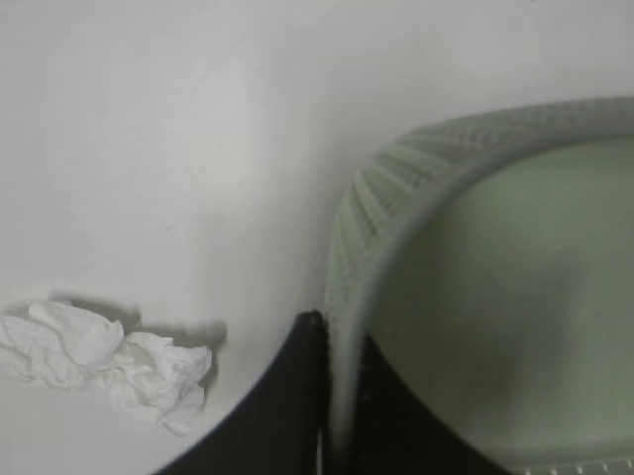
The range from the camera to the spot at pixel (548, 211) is 17 cm.
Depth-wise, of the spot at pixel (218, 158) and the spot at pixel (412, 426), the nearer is the spot at pixel (412, 426).
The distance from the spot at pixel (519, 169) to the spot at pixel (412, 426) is 11 cm.
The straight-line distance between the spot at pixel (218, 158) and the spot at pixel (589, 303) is 16 cm.
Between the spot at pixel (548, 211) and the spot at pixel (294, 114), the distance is 11 cm.
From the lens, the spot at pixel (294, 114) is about 21 cm away.
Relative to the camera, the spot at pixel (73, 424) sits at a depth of 23 cm.
